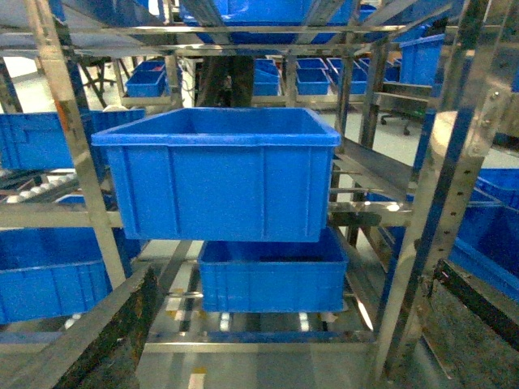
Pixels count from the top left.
I need to center on the blue crate at pixel (220,173). Shift left or right?
Left.
Teleop check — nudging the hand 200 millimetres forward, would it still be short of the blue crate at pixel (220,173)? Yes or no?
Yes.
